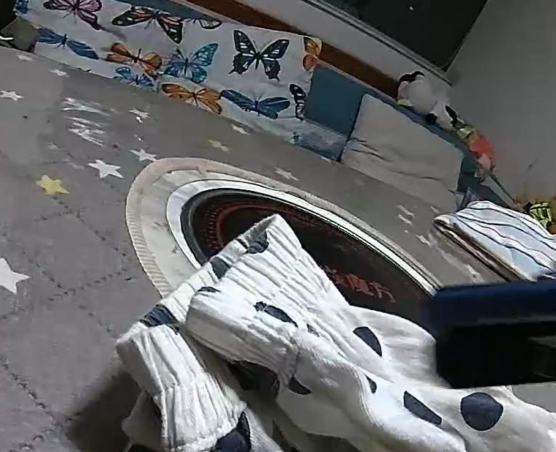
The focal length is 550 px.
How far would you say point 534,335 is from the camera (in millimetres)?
139

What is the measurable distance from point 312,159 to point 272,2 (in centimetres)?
215.0

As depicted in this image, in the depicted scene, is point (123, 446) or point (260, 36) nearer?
point (123, 446)

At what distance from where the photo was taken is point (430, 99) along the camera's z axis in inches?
95.47

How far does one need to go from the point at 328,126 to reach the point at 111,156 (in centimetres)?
190.5

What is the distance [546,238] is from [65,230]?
2.207 feet

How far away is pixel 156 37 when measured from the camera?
1796 mm

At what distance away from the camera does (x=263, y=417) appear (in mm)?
162

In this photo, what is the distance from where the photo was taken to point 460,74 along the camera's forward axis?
10.096 ft

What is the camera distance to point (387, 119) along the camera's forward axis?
225.1cm

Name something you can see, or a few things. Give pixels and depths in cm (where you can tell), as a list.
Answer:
- butterfly-covered sofa (186, 54): 185.1 cm
- round black hotplate (244, 219)
- folded striped cloth (508, 240): 68.5 cm

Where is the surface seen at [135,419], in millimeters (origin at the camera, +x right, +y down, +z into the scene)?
(-45, 60, 159)

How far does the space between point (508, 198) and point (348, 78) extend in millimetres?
915

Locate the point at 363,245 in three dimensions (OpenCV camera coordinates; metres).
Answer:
(0.076, 0.016, 0.486)

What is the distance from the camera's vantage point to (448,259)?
0.583 metres

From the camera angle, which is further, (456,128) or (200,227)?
(456,128)

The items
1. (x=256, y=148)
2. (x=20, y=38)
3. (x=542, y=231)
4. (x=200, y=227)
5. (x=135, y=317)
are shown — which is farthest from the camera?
(x=20, y=38)

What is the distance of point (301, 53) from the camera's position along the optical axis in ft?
6.608
